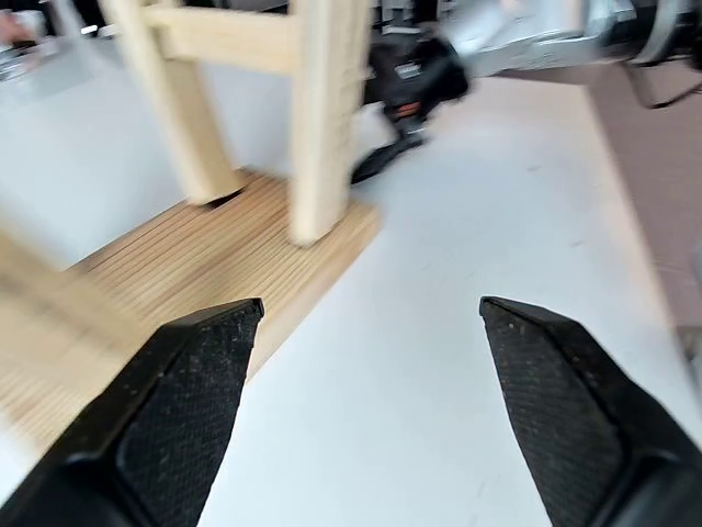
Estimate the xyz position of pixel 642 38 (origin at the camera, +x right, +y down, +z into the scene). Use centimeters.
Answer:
(20.5, -17.9, 23.6)

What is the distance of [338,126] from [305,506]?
19.2 centimetres

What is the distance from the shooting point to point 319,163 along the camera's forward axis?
194 mm

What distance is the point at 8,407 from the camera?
0.161m

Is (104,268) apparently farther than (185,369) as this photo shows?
Yes

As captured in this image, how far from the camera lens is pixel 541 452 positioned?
2.68 inches

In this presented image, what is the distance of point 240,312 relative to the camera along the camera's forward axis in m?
0.088

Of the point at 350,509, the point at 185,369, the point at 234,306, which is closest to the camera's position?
the point at 185,369

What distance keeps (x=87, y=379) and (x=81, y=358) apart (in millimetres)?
16

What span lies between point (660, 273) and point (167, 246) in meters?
0.363

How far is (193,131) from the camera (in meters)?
0.236

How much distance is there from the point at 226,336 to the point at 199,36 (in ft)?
0.641

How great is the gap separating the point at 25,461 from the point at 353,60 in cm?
25.4

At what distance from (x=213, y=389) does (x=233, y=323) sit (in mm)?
17

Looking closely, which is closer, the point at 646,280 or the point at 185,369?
the point at 185,369

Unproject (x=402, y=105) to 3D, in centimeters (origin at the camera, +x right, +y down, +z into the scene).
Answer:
(3.2, -13.6, 25.3)

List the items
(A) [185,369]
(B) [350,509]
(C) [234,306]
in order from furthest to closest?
(B) [350,509] > (C) [234,306] > (A) [185,369]

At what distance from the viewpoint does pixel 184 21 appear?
186mm

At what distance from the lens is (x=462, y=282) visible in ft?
0.803

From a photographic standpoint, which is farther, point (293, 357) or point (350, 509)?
point (293, 357)

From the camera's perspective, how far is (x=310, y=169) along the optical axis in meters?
0.195

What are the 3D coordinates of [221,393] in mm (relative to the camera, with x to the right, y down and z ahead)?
(-32, 25, 75)

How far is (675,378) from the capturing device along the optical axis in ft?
0.628
